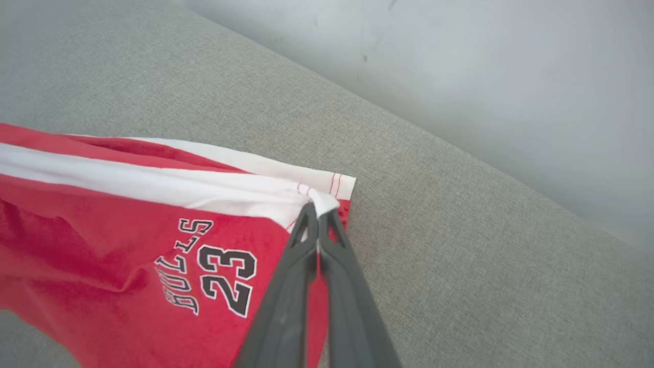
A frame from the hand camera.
The pale wall located at (459,62) is more remote from the camera than the red cloth located at (102,246) by 93 millimetres.
Along the camera's viewing axis, point (476,282) is 176 millimetres out.
Seen from the camera, point (474,255) lies at a depth of 184 millimetres.
For point (357,118) versus point (88,246), the deeper object is point (357,118).
Between point (484,295) and point (431,84), the one that lies farther from the camera is point (431,84).
